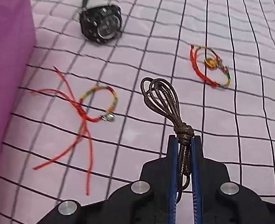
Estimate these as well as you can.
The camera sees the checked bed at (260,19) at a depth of 418 mm.
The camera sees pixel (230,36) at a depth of 372 mm.
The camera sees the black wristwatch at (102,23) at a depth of 318 mm.
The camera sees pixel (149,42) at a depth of 348 mm.
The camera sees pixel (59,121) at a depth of 262 mm.
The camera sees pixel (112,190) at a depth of 230 mm.
